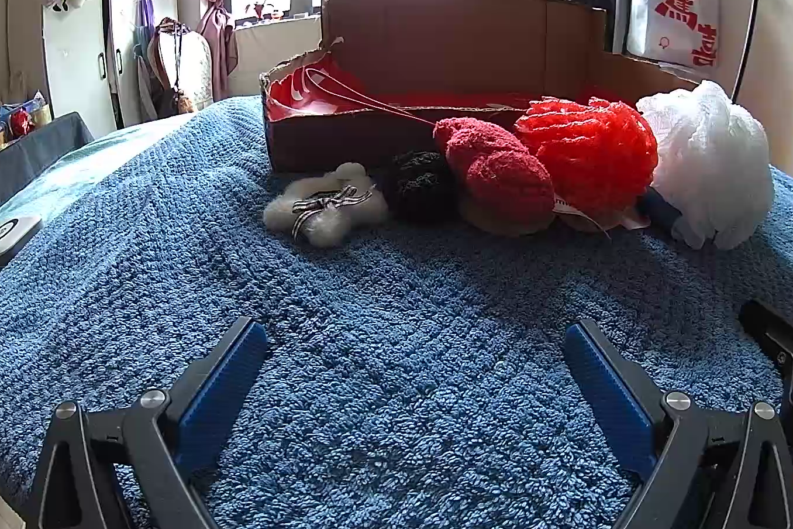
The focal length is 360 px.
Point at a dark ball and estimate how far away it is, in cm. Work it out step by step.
Location: (419, 186)
Edge pixels: (381, 189), (456, 186)
Apparent size = sqrt((456 - 381)^2 + (189 - 186)^2) = 75 px
Actual size: about 3.9 cm
Distance from the camera = focal length * actual size / apparent size = 360 * 3.9 / 75 = 18.7 cm
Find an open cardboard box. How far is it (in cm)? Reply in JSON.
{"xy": [451, 45], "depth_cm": 41.3}
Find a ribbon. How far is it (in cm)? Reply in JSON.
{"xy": [325, 206], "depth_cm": 17.3}
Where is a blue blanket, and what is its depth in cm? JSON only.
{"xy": [416, 314], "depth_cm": 12.6}
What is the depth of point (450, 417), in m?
0.089
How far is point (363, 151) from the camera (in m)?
0.216
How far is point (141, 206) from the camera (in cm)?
19.4
